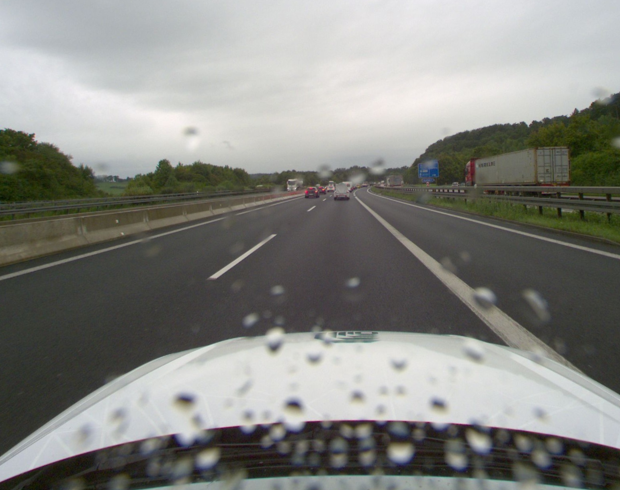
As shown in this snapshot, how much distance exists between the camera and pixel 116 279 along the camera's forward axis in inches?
280

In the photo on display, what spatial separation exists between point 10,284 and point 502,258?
8.90 meters

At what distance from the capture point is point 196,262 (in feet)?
28.0

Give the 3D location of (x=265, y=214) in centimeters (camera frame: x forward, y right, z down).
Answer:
(2220, -239, -176)

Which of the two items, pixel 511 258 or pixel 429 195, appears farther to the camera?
pixel 429 195

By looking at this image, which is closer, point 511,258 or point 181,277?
point 181,277

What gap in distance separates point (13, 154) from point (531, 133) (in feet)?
249

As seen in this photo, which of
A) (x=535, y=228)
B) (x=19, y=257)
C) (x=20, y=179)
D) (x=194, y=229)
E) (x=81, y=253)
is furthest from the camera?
(x=20, y=179)

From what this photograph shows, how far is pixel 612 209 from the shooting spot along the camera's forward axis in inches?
404

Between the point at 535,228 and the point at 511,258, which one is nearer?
the point at 511,258

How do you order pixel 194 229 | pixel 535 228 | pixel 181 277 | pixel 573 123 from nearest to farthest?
pixel 181 277 < pixel 535 228 < pixel 194 229 < pixel 573 123

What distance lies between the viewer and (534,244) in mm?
9379

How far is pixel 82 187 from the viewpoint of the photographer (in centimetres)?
6878

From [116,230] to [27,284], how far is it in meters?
6.18

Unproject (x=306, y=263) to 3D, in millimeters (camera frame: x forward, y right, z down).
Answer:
(7810, -17, 333)

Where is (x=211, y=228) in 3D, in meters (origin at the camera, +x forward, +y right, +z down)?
(15.15, -3.60, -0.67)

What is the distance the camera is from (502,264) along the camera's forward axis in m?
7.14

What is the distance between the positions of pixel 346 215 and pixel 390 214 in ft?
7.46

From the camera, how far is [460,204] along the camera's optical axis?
76.9 ft

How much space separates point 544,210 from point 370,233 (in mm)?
9380

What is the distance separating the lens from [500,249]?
8.83 m

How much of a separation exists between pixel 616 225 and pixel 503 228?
3.13 metres

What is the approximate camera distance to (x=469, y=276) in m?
6.43
